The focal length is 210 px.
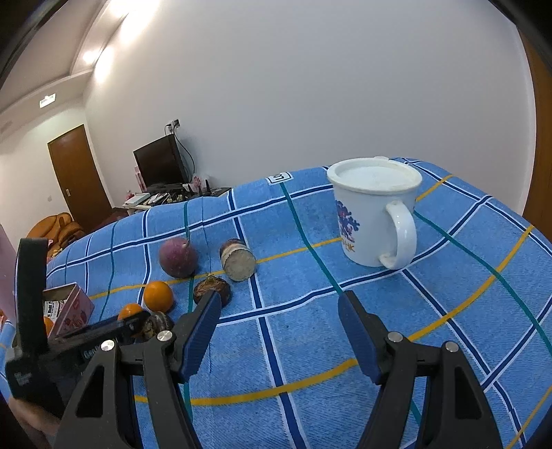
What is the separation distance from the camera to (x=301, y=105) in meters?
0.982

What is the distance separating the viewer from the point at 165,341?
6.9 centimetres

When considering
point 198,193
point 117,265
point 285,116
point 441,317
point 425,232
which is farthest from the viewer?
point 198,193

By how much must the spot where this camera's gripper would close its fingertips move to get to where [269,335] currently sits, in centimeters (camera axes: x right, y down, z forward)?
(-0.9, 4.7, 3.9)

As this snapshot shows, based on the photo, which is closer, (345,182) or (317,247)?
(345,182)

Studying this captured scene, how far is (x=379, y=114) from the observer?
0.820m

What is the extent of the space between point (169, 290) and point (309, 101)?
1111 millimetres

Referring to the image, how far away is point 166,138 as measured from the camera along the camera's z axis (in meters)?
1.409

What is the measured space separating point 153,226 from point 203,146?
1.405 m

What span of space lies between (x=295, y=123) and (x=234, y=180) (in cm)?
64.6

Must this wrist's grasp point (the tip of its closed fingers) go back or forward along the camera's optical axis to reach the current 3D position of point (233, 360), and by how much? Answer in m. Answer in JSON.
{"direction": "forward", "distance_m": 0.023}

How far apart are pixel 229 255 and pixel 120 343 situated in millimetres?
144

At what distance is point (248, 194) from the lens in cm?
30.0

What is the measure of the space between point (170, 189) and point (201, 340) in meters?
1.941

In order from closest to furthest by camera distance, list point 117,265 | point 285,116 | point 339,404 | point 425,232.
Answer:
point 339,404, point 425,232, point 117,265, point 285,116

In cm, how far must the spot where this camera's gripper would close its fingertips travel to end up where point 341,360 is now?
7.1

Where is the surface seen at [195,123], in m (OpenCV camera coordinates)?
(-0.643, -0.879, 1.371)

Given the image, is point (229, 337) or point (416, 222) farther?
point (416, 222)

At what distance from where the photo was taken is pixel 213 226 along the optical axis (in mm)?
286

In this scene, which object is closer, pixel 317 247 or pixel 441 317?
pixel 441 317

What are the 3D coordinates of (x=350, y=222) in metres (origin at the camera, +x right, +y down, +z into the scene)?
(0.070, -0.015, 0.198)

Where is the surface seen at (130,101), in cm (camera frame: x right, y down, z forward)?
(-164.0, -151.4, 153.4)

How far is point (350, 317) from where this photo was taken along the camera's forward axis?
0.311 ft

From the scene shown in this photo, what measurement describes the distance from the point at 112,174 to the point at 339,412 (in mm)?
3970

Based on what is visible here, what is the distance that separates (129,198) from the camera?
6.675 ft

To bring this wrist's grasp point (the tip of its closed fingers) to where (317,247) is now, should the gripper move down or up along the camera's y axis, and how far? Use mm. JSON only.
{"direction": "up", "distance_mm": 25}

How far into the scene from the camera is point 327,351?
145 millimetres
